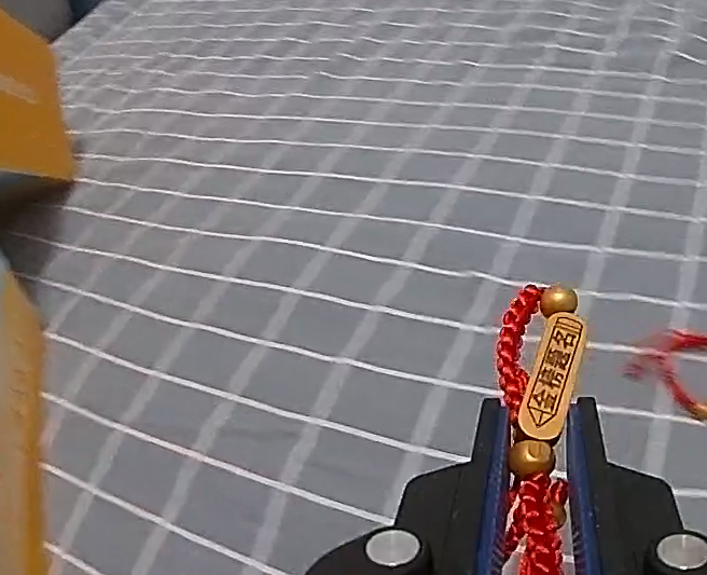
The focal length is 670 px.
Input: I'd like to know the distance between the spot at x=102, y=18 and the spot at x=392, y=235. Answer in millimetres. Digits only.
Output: 715
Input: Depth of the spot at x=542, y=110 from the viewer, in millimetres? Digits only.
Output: 472
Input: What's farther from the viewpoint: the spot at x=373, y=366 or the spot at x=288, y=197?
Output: spot at x=288, y=197
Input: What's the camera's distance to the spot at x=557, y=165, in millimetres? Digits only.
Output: 417
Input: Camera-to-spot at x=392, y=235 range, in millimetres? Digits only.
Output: 395
